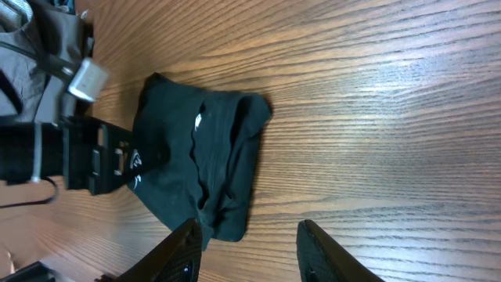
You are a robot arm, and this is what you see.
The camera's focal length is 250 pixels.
Along the approach direction, how far is the black cloth at <199, 124> past the fingertips? Reply in plain English. 7.0 in from the fingertips.
Within 1 in, is the end effector aimed at the black cloth at <199, 124>? Yes or no? no
